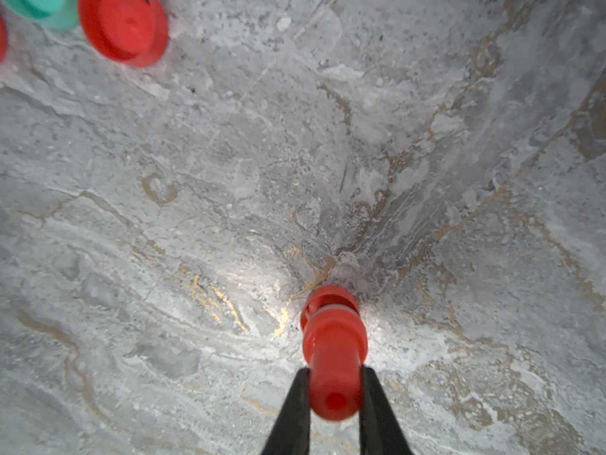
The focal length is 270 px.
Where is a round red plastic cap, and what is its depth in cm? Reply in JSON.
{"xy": [335, 343], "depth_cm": 9.2}
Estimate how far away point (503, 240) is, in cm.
11.4
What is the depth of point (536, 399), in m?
0.133
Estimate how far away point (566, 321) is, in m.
0.122
